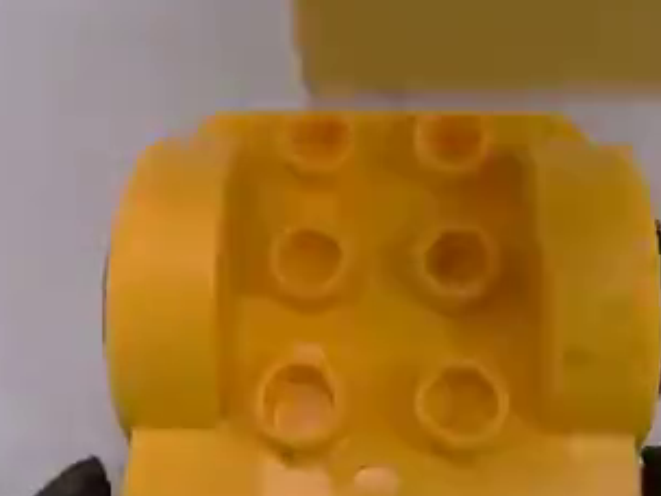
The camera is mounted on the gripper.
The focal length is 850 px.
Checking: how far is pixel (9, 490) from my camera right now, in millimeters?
about 111 millimeters

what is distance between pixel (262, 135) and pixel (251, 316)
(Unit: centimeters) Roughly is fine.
about 2 centimeters

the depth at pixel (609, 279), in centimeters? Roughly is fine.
about 8 centimeters

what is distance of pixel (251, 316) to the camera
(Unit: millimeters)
about 88 millimeters

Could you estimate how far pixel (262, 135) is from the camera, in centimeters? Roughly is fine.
about 9 centimeters

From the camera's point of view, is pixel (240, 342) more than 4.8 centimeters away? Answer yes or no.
yes

